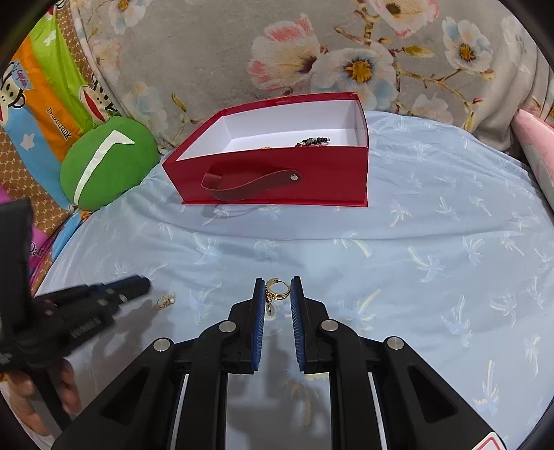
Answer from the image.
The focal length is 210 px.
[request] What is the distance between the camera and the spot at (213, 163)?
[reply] around 290mm
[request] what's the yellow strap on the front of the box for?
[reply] The strap is brown, not yellow; looks like a handle.
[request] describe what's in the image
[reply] An open box with a strap on its front sits on a light blue patterned cloth with small gold-coloured pieces of jewelry in front of it, with a floral backdrop, cushions and black gripper or tripod-like parts around it.
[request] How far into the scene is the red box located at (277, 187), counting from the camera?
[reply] around 295mm
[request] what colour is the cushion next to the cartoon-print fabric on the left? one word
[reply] Green
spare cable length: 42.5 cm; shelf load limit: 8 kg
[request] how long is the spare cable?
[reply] 42.5 cm
